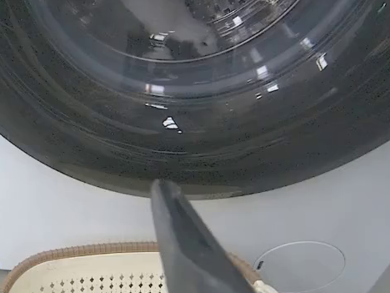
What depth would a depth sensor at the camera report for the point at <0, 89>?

0.357 m.

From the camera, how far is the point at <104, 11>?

0.400 m.

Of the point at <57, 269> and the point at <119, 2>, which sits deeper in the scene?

The point at <57, 269>.

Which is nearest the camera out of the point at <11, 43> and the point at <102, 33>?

The point at <11, 43>.

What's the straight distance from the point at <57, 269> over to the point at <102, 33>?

0.282 m.

